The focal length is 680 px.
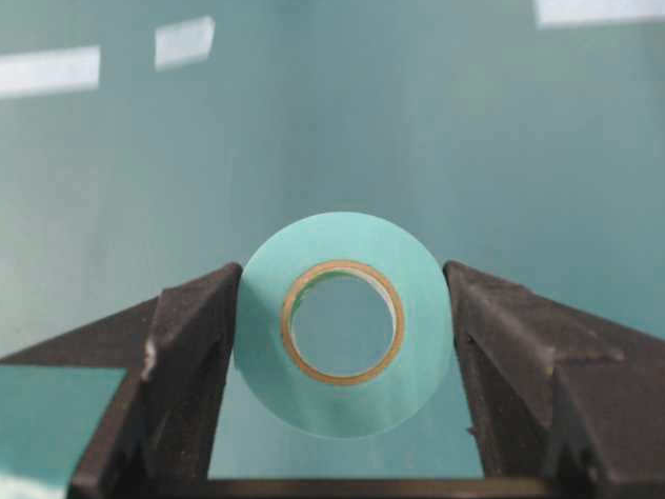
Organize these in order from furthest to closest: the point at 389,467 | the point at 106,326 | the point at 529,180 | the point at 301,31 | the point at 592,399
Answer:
1. the point at 301,31
2. the point at 529,180
3. the point at 389,467
4. the point at 106,326
5. the point at 592,399

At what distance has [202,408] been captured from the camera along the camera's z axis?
0.125m

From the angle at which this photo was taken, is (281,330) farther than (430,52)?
No

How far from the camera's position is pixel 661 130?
0.904 feet

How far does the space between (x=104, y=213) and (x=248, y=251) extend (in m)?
0.064

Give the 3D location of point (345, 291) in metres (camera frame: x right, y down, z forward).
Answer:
(0.005, 0.016, 0.268)

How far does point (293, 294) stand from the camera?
0.160 meters

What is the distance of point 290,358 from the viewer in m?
0.156

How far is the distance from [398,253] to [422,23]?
6.70 inches

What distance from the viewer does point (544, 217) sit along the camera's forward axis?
0.270m

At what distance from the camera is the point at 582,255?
26.5 cm

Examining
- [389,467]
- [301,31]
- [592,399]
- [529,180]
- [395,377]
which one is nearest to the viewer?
[592,399]

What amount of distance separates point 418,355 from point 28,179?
211 millimetres

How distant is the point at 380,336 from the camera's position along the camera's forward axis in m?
0.262

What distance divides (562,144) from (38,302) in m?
0.222

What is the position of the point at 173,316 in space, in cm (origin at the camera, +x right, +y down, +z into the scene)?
(-2.7, 1.1, 11.4)

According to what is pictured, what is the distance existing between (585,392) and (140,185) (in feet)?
0.775

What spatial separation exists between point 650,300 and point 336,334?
0.120m

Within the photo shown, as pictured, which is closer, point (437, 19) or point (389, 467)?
point (389, 467)

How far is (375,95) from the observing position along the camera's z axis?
29.0 cm

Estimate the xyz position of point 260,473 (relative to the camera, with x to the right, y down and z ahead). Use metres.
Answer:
(-0.027, 0.083, 0.252)

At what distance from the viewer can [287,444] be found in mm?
254

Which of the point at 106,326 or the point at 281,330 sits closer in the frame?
the point at 106,326
